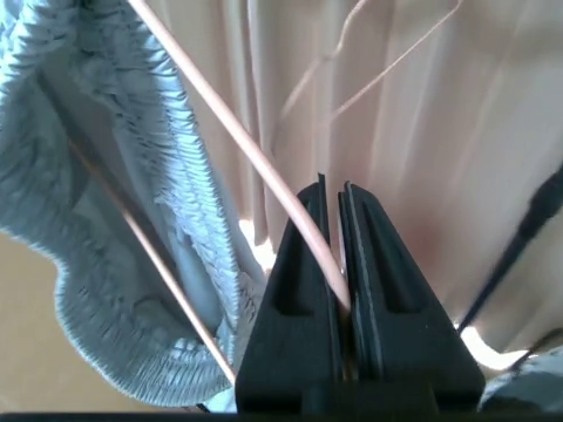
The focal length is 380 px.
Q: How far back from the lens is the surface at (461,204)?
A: Looks like 33.7 in.
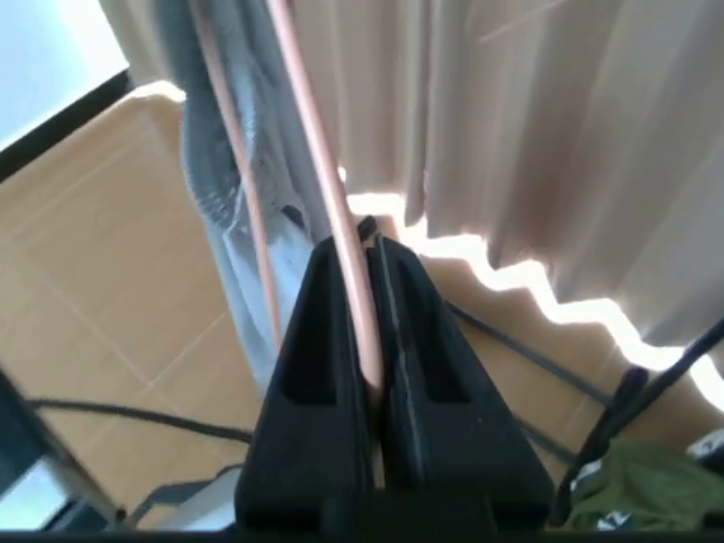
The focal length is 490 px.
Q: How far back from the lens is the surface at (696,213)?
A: Looks like 34.2 in.
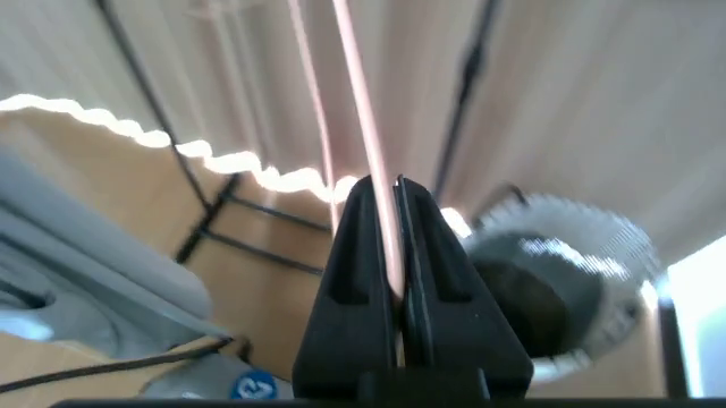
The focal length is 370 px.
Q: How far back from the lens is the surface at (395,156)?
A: Looks like 46.0 in.
